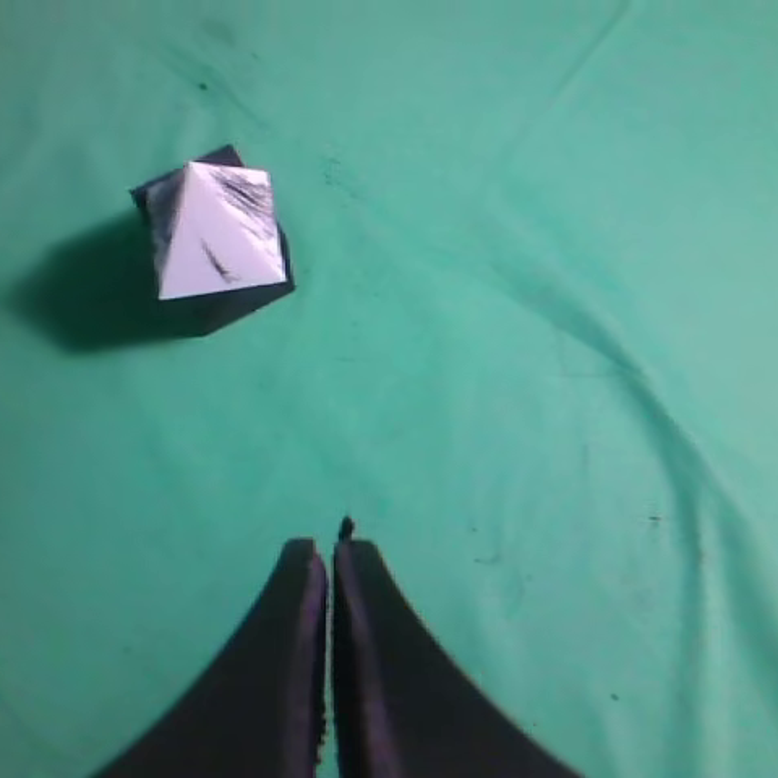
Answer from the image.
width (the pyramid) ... 6.0 cm.
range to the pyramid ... 36.4 cm.
